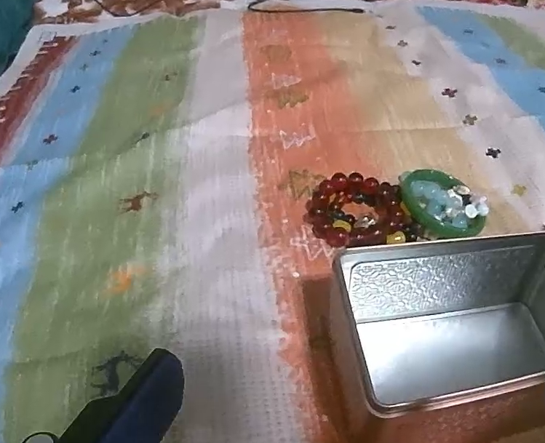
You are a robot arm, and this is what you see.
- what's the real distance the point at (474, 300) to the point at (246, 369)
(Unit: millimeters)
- 149 mm
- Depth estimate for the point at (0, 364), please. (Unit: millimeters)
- 254 mm
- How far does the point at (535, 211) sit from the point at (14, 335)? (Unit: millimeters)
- 424 mm
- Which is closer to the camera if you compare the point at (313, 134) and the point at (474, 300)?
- the point at (474, 300)
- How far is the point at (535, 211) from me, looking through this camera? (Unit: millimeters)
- 337 mm
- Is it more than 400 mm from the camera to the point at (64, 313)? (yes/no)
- no
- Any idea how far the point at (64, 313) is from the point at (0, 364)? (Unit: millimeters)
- 61 mm
